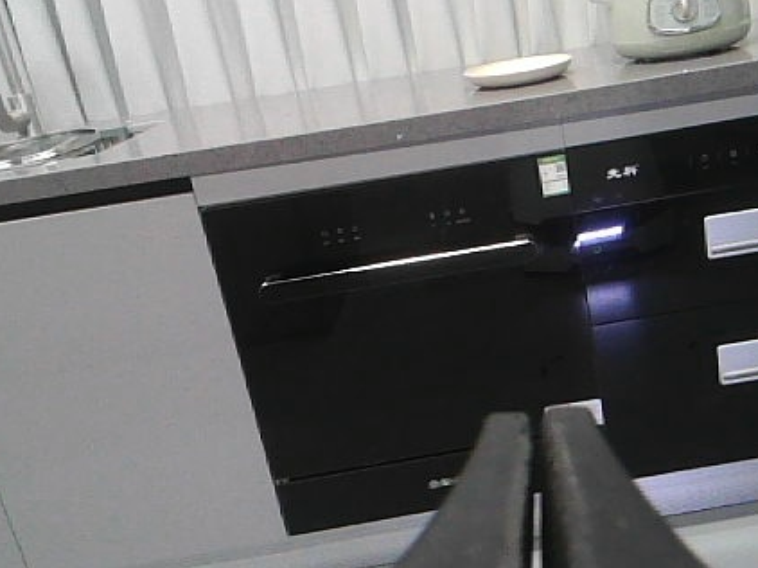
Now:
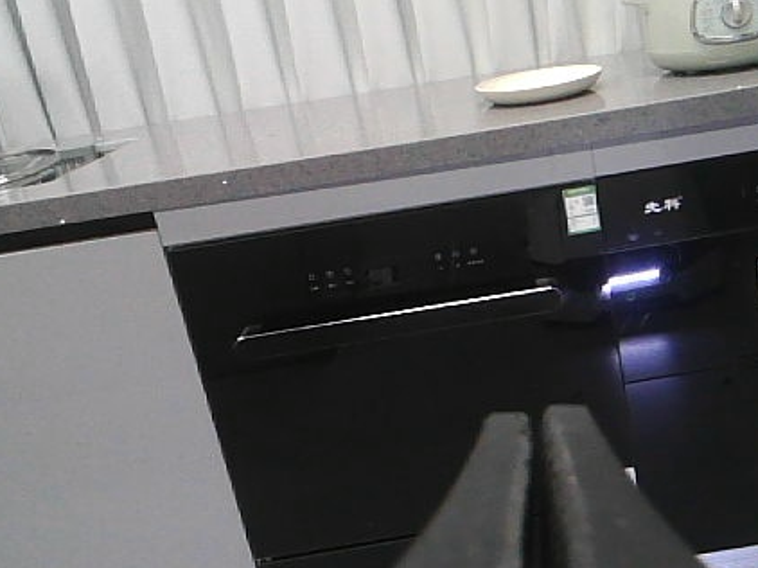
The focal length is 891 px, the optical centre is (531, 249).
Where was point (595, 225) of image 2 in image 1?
[565, 189]
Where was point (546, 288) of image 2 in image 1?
[524, 242]
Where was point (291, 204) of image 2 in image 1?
[307, 170]
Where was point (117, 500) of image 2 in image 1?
[155, 428]
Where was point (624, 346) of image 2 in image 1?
[591, 292]
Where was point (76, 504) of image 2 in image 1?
[119, 431]
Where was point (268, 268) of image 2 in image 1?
[287, 225]
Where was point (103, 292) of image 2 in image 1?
[146, 245]
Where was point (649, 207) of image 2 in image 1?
[611, 173]
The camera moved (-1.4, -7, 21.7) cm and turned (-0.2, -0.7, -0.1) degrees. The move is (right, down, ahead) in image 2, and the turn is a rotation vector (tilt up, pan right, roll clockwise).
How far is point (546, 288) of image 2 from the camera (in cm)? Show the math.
Same point in image 1: (524, 242)
Lens distortion: small
Corrected for the turn = (524, 242) rotated by (0.2, 0.7, 0.1) degrees = (535, 239)
Shift in y = 239 - 288 = -49 px
Pixels from centre = 239 - 249 = -10 px
Depth = (focal length × move down - pixels from centre × move ahead) / shift = (891 × (-7) - (-10) × 21.7) / (-49) = (-6237 - (-217)) / (-49) = -6020 / (-49) = 122.9 cm
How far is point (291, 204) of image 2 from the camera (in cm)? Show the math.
Same point in image 1: (307, 170)
Lens distortion: small
Corrected for the turn = (307, 170) rotated by (0.2, 0.7, 0.1) degrees = (319, 167)
Shift in y = 167 - 204 = -37 px
Pixels from centre = 167 - 249 = -82 px
Depth = (focal length × move down - pixels from centre × move ahead) / shift = (891 × (-7) - (-82) × 21.7) / (-37) = (-6237 - (-1779.4)) / (-37) = -4457.6 / (-37) = 120.5 cm
